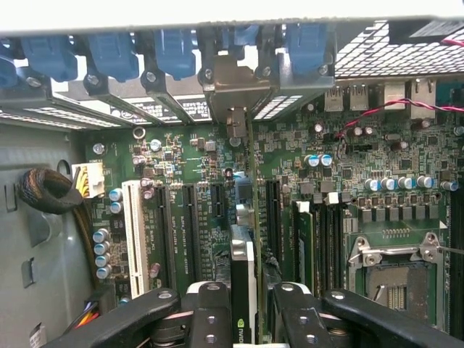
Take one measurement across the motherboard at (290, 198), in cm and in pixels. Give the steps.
Physical size ≈ 26.6 cm
Edges: (104, 182), (450, 212)
Apparent size = √((450 − 104)² + (212 − 182)²) = 347 px
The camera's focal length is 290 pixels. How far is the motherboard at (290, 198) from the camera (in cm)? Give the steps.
Distance = focal length × physical size ÷ apparent size = 290 × 26.6 ÷ 347 = 22.2 cm
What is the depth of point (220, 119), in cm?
18.9
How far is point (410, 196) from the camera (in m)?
0.218
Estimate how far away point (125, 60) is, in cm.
8.9
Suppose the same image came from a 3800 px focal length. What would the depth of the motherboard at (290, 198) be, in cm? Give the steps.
Distance = focal length × physical size ÷ apparent size = 3800 × 26.6 ÷ 347 = 291.3 cm
